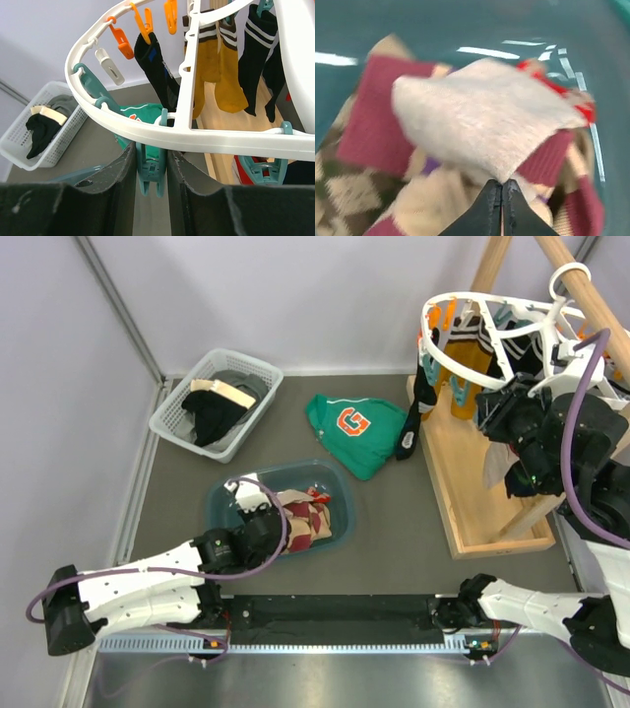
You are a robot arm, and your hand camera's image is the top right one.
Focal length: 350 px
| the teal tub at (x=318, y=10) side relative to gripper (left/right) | left |
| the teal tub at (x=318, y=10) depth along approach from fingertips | 12.6 cm |
